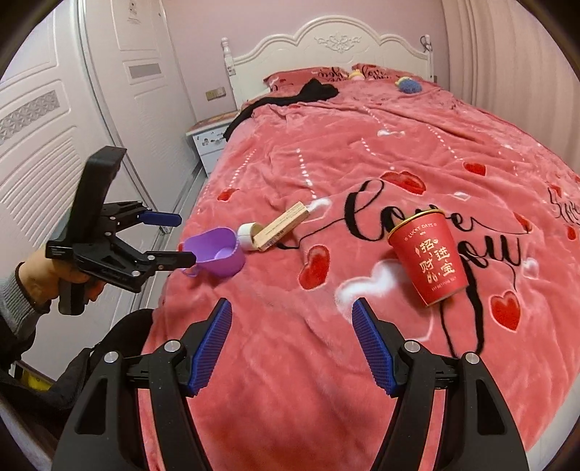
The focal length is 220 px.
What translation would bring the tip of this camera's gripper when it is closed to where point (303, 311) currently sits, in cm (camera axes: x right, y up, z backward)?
(1.4, -3.6, -11.2)

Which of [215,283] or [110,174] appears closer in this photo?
[110,174]

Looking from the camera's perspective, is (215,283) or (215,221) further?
(215,221)

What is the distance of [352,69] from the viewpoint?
1403 mm

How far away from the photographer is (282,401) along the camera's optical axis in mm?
179

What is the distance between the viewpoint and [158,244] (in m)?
1.086

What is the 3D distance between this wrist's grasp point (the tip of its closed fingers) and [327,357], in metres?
0.110

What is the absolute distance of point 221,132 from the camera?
4.773 feet

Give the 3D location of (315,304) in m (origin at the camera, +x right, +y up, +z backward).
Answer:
(0.029, -0.065, -0.239)

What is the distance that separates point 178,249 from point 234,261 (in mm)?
121

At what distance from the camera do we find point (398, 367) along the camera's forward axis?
0.220 feet

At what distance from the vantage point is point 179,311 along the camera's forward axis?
0.840 feet

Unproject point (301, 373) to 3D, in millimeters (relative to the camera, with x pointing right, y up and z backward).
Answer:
(12, -128, -197)

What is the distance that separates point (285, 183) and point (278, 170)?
0.071 m

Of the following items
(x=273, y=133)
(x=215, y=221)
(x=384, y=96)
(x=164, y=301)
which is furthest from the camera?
(x=384, y=96)

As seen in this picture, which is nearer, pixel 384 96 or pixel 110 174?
pixel 110 174

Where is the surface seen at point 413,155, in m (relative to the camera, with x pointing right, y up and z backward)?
(0.279, 0.202, -0.420)

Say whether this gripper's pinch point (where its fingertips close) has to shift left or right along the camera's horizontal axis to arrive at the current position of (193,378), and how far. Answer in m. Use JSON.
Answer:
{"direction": "left", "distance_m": 0.035}

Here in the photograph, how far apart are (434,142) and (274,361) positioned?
597mm

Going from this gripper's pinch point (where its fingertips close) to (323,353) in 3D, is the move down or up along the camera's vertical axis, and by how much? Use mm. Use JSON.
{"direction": "down", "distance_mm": 72}

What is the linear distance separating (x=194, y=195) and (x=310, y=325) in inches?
61.98

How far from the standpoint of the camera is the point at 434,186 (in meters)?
0.324

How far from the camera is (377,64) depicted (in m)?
1.358

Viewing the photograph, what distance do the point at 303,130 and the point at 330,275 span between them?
1.732ft

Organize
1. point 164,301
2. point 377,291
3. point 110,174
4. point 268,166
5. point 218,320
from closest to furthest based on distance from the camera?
point 218,320 → point 110,174 → point 377,291 → point 164,301 → point 268,166

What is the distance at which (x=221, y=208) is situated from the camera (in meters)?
0.409

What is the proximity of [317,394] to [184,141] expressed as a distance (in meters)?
1.789
